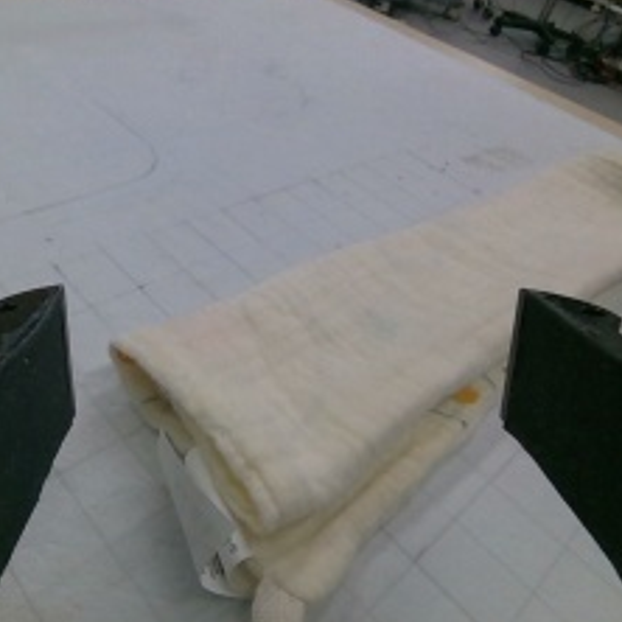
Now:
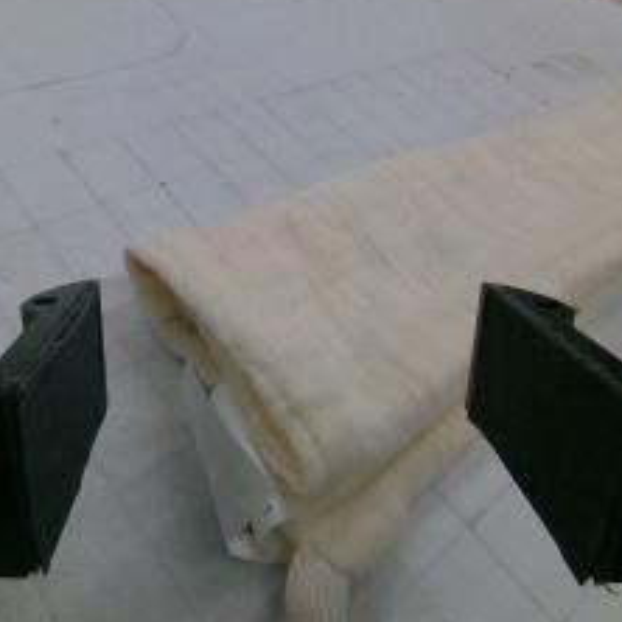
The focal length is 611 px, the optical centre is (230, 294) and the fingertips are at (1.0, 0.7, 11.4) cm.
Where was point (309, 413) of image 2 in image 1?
[263, 465]
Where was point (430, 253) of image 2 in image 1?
[368, 330]
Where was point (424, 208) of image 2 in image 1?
[363, 292]
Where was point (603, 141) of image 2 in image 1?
[523, 223]
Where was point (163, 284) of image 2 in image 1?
[141, 370]
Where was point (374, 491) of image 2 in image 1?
[326, 532]
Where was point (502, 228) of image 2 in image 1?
[431, 304]
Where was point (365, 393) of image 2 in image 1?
[313, 449]
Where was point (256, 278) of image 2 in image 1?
[218, 360]
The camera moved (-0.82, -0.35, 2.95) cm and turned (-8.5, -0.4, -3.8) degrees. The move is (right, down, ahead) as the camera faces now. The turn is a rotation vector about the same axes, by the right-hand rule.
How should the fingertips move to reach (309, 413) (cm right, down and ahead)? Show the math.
Same point in image 1: (263, 465)
Lens distortion: small
Corrected for the turn = (263, 465) rotated by (8.5, 0.4, 3.8) degrees = (258, 372)
Shift in x = 258 - 309 = -51 px
Pixels from centre = 258 - 230 = 28 px
Depth = (focal length * move right - pixels from centre * move ahead) / shift = (611 * (-0.82) - 28 * 2.95) / (-51) = (-501.02 - 82.6) / (-51) = -583.62 / (-51) = 11.4 cm
Right of the camera = (x - centre x) * depth / focal length = (309 - 230) * 11.4 / 611 = 1.5 cm
Down from the camera = (y - centre y) * depth / focal length = (413 - 294) * 11.4 / 611 = 2.2 cm
Offset = (right, down, depth) - fingertips = (1.5, 2.2, 11.4) - (1.0, 0.7, 11.4) = (0.5, 1.5, 0.0) cm
If I closed now, would that point be between the fingertips? maybe
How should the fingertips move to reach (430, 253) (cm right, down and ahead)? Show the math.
Same point in image 1: (368, 330)
Lens distortion: small
Corrected for the turn = (368, 330) rotated by (8.5, 0.4, 3.8) degrees = (373, 248)
Shift in x = 373 - 430 = -57 px
Pixels from centre = 373 - 230 = 143 px
Depth = (focal length * move right - pixels from centre * move ahead) / shift = (611 * (-0.82) - 143 * 2.95) / (-57) = (-501.02 - 421.85) / (-57) = -922.87 / (-57) = 16.2 cm
Right of the camera = (x - centre x) * depth / focal length = (430 - 230) * 16.2 / 611 = 5.3 cm
Down from the camera = (y - centre y) * depth / focal length = (253 - 294) * 16.2 / 611 = -1.1 cm
Offset = (right, down, depth) - fingertips = (5.3, -1.1, 16.2) - (1.0, 0.7, 11.4) = (4.3, -1.8, 4.8) cm
If I closed now, would that point be between the fingertips? no
